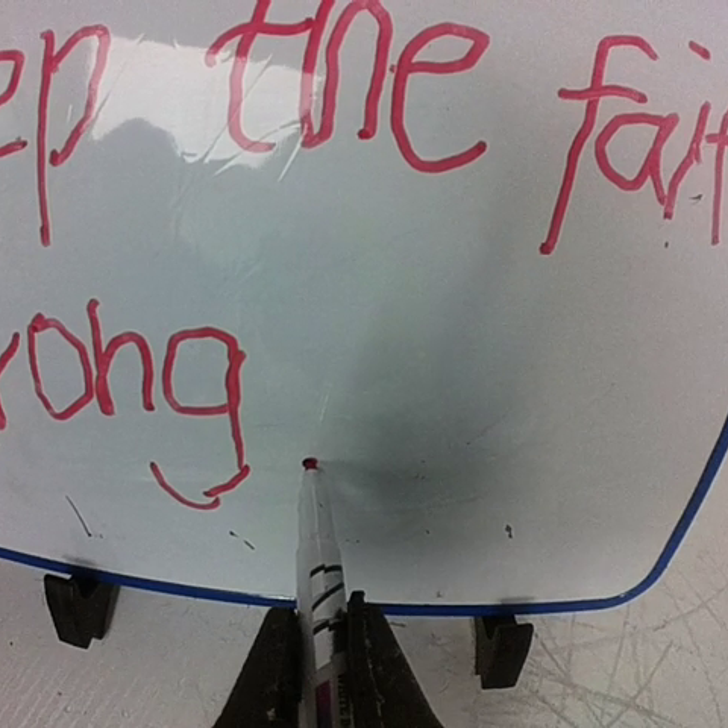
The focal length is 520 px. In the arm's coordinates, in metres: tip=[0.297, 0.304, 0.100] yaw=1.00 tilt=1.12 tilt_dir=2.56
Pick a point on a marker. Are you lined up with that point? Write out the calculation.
Marker: at (326, 709)
Going straight down, the gripper lands at: (331, 630)
Offset right in the picture ≈ -0.001 m
Offset up in the picture ≈ -0.016 m
Picture right, in the arm's axes = (cos(yaw), sin(yaw)) = (cos(1.00), sin(1.00)) = (0.540, 0.841)
Picture up, in the arm's axes = (-sin(yaw), cos(yaw)) = (-0.841, 0.540)
Move = offset right * picture right + offset up * picture up = -0.001 * (0.540, 0.841) + (-0.016) * (-0.841, 0.540) = (0.013, -0.009) m
Target = tip + move = (0.297, 0.304) + (0.013, -0.009) = (0.310, 0.295) m
Distance to move = sqrt(0.013^2 + (-0.009)^2) = 0.016 m
Lined up (within 0.02 m)? 0.016 < 0.02, so yes
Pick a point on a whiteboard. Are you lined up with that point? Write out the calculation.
Whiteboard: at (458, 254)
Going straight down, the gripper lands at: (331, 630)
Offset right in the picture ≈ 0.029 m
Offset up in the picture ≈ 0.073 m
Picture right, in the arm's axes = (cos(yaw), sin(yaw)) = (cos(1.00), sin(1.00)) = (0.540, 0.841)
Picture up, in the arm's axes = (-sin(yaw), cos(yaw)) = (-0.841, 0.540)
Move = offset right * picture right + offset up * picture up = 0.029 * (0.540, 0.841) + 0.073 * (-0.841, 0.540) = (-0.046, 0.064) m
Target = tip + move = (0.297, 0.304) + (-0.046, 0.064) = (0.251, 0.368) m
Distance to move = sqrt((-0.046)^2 + 0.064^2) = 0.079 m
Lined up (within 0.02 m)? 0.079 >= 0.02, so no
